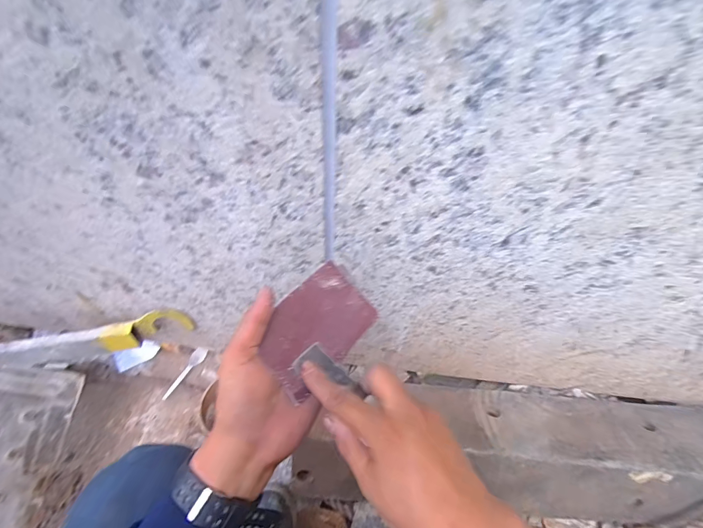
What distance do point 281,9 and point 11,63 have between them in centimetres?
26.3

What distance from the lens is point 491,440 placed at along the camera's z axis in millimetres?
642

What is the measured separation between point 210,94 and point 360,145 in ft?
0.48

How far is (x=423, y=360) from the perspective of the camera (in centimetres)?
74.0

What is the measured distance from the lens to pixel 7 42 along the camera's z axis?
312 mm

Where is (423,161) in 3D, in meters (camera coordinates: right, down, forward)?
(0.073, -0.104, 0.363)

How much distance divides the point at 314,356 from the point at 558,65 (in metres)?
0.31

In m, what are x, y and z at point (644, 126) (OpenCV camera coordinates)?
(0.254, -0.119, 0.310)

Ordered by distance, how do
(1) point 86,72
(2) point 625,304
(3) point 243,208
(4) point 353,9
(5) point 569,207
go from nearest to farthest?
1. (4) point 353,9
2. (1) point 86,72
3. (5) point 569,207
4. (3) point 243,208
5. (2) point 625,304

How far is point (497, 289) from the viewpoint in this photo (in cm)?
52.1

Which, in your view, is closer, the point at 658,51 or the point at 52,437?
the point at 658,51

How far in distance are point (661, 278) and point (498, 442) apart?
0.37m

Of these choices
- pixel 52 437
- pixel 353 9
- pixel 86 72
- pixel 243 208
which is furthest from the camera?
pixel 52 437

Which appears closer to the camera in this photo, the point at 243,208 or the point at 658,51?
the point at 658,51

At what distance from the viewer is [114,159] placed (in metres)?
0.40

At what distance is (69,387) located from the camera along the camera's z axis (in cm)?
69.3

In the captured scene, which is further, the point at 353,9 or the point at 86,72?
the point at 86,72

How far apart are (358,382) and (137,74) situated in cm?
34.0

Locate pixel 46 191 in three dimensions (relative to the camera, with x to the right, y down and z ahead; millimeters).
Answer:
(-388, -92, 454)

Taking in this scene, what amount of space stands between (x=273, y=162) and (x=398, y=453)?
29.7 cm

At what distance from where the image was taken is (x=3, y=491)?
1.833ft

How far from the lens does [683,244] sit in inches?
16.29

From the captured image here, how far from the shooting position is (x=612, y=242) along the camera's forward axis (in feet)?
1.39
